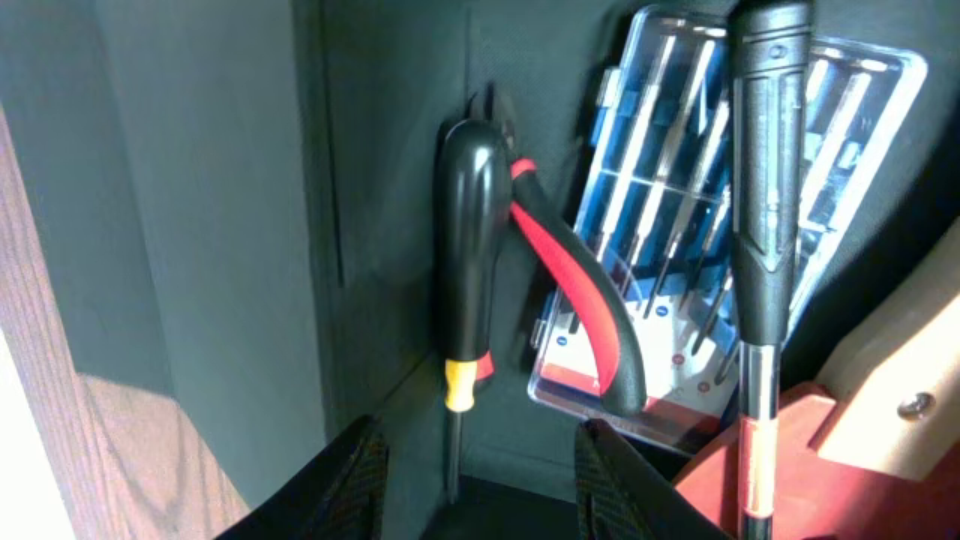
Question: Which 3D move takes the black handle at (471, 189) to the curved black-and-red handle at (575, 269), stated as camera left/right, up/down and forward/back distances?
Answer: Right by 0.029 m, down by 0.023 m and back by 0.004 m

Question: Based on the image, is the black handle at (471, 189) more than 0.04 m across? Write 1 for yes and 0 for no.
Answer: 0

